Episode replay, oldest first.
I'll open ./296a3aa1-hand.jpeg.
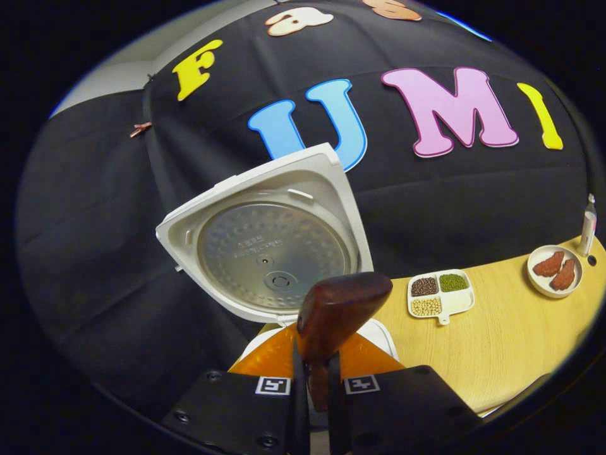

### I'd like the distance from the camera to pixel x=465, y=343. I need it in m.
approx. 0.213 m

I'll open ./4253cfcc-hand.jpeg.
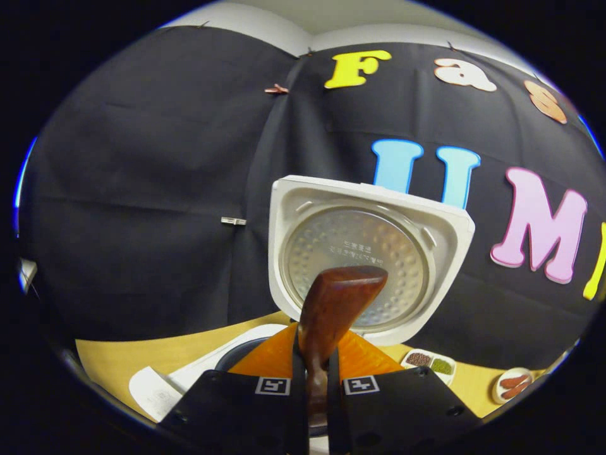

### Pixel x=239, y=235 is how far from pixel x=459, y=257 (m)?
approx. 0.738 m

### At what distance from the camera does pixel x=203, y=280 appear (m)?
approx. 0.815 m

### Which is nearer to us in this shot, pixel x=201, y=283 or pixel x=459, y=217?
pixel x=459, y=217

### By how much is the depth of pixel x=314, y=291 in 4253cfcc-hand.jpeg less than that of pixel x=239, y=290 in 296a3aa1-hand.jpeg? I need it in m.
0.174 m

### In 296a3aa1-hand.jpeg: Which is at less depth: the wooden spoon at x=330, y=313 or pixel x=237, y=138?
the wooden spoon at x=330, y=313

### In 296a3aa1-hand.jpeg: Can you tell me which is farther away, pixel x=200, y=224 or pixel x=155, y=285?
pixel x=155, y=285

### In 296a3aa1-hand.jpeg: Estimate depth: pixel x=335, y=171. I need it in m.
approx. 0.154 m

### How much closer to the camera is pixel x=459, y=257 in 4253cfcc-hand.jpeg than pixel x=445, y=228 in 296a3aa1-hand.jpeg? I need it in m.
0.312 m

